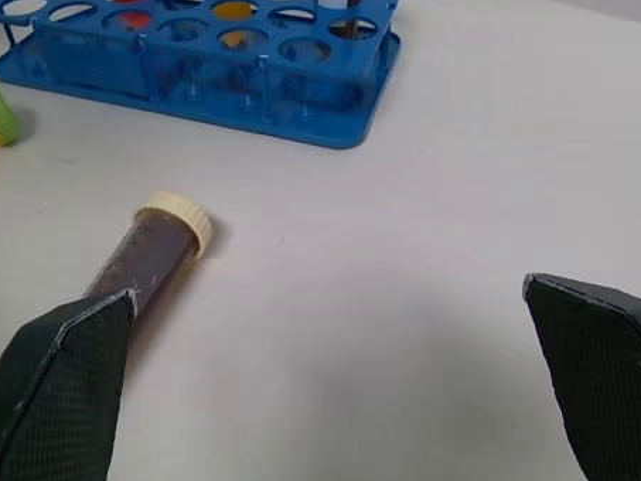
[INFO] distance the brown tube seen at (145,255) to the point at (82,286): 3 centimetres
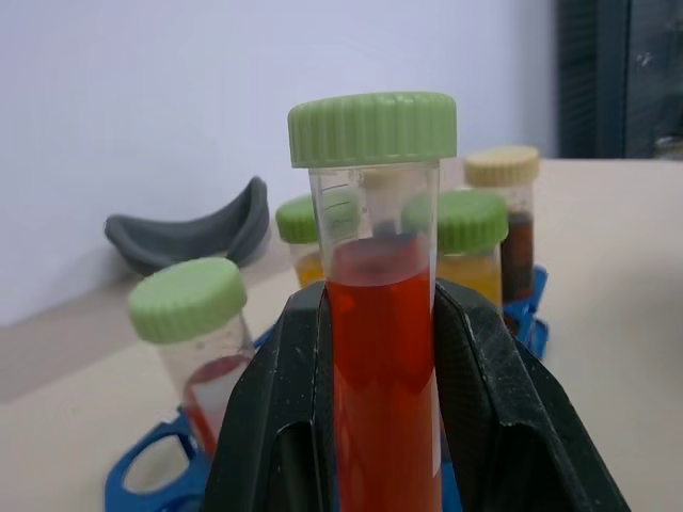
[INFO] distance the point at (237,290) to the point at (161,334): 3 centimetres
